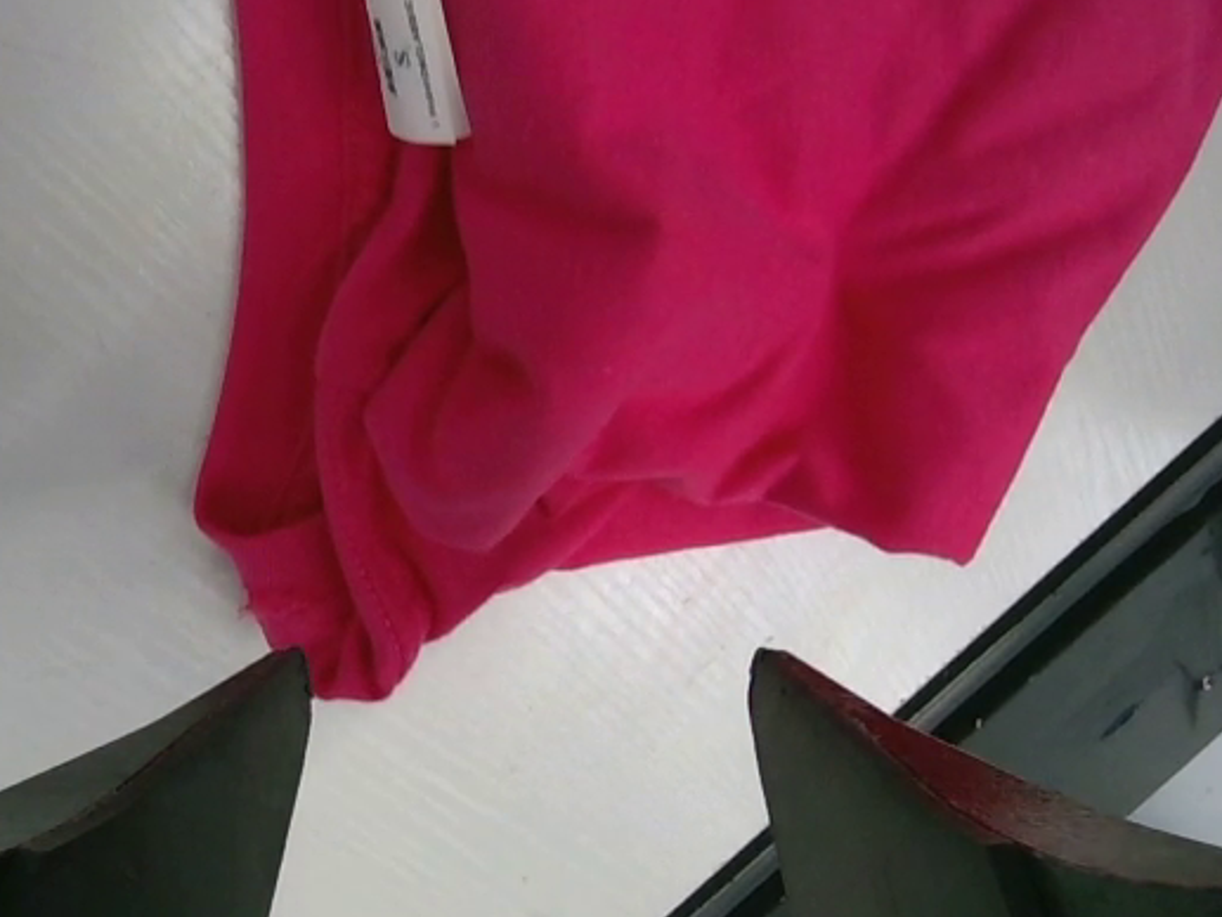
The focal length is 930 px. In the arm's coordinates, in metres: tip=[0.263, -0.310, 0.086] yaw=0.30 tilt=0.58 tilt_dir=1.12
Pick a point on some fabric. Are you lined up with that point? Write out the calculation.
Fabric: at (764, 254)
Spot straight below the gripper: (431, 546)
Gap right in the image ≈ 0.059 m
Gap up in the image ≈ 0.057 m
Image right, in the arm's axes = (cos(yaw), sin(yaw)) = (cos(0.30), sin(0.30)) = (0.955, 0.296)
Image up, in the arm's axes = (-sin(yaw), cos(yaw)) = (-0.296, 0.955)
Move = gap right × image right + gap up × image up = 0.059 × (0.955, 0.296) + 0.057 × (-0.296, 0.955) = (0.039, 0.072) m
New position = tip + move = (0.263, -0.310) + (0.039, 0.072) = (0.302, -0.238) m
Distance to move = √(0.039² + 0.072²) = 0.082 m
Lined up (within 0.02 m)? 0.082 ≥ 0.02, so no
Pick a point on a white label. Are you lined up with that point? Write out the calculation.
White label: at (419, 74)
Spot straight below the gripper: (431, 546)
Gap right in the image ≈ -0.001 m
Gap up in the image ≈ 0.086 m
Image right, in the arm's axes = (cos(yaw), sin(yaw)) = (cos(0.30), sin(0.30)) = (0.955, 0.296)
Image up, in the arm's axes = (-sin(yaw), cos(yaw)) = (-0.296, 0.955)
Move = gap right × image right + gap up × image up = -0.001 × (0.955, 0.296) + 0.086 × (-0.296, 0.955) = (-0.026, 0.082) m
New position = tip + move = (0.263, -0.310) + (-0.026, 0.082) = (0.237, -0.228) m
Distance to move = √((-0.026)² + 0.082²) = 0.086 m
Lined up (within 0.02 m)? 0.086 ≥ 0.02, so no
